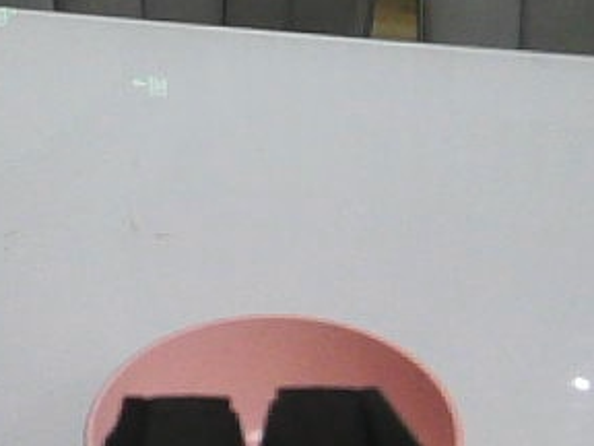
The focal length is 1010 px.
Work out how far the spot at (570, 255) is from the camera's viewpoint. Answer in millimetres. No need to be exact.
around 595 mm
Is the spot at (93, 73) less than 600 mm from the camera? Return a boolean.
false
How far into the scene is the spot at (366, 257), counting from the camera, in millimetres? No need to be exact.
around 590 mm
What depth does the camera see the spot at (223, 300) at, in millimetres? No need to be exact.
around 548 mm
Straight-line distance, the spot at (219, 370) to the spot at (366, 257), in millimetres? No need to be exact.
around 186 mm
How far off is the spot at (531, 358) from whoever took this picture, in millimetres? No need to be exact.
around 507 mm
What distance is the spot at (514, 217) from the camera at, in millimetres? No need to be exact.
around 634 mm
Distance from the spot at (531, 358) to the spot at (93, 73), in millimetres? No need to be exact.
around 488 mm
